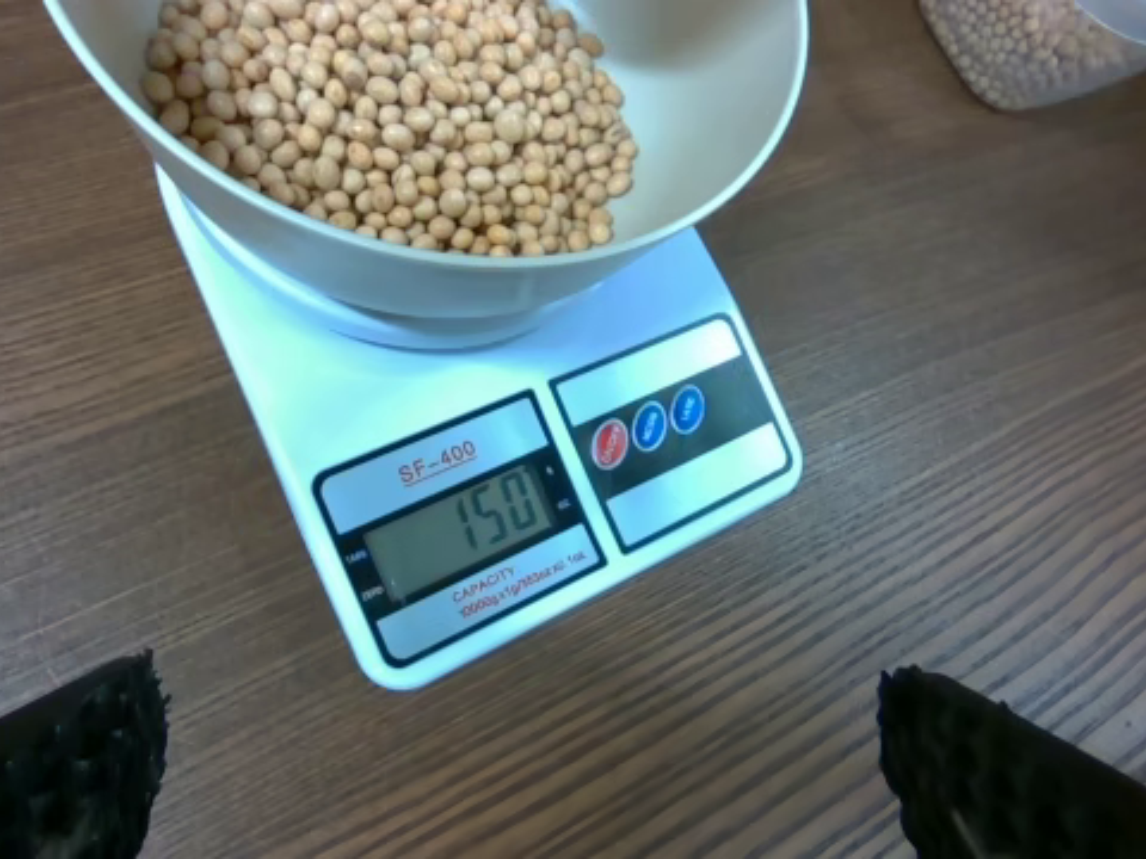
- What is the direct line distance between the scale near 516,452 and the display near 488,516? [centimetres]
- About 2.0 centimetres.
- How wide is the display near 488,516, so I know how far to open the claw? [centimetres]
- Around 1.9 centimetres across.
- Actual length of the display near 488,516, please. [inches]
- It comes to about 2.0 inches.
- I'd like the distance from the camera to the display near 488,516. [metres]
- About 0.218 metres from the camera.
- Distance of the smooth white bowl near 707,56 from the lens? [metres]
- 0.211 metres.
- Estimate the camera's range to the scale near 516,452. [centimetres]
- Depth: 22.3 centimetres.
